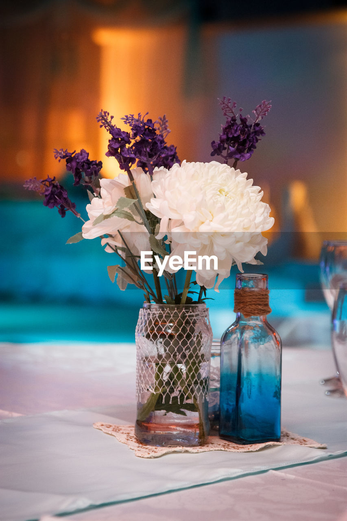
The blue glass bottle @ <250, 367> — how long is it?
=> I'd guess 160 mm.
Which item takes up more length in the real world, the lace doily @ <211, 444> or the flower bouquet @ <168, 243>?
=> The flower bouquet is physically larger.
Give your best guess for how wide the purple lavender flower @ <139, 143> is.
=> 58 mm
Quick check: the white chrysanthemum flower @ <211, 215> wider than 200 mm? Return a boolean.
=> False
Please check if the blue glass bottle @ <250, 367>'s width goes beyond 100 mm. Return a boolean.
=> False
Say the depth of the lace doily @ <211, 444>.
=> Its depth is about 873 mm.
